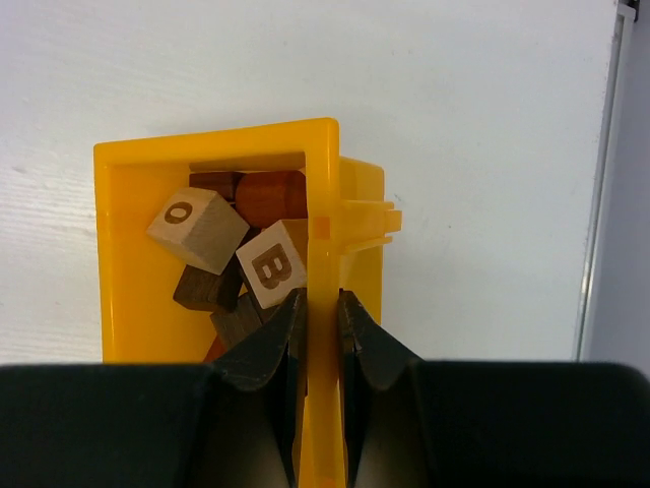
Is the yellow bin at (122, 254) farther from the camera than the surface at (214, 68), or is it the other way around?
the surface at (214, 68)
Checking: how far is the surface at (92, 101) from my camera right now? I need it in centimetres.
about 22.7 cm
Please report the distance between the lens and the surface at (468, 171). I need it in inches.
about 11.7 in
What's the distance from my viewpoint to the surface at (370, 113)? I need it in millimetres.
about 275 mm
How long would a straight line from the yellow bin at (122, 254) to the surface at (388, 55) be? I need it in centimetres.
about 21.6 cm
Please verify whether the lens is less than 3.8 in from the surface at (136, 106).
nope
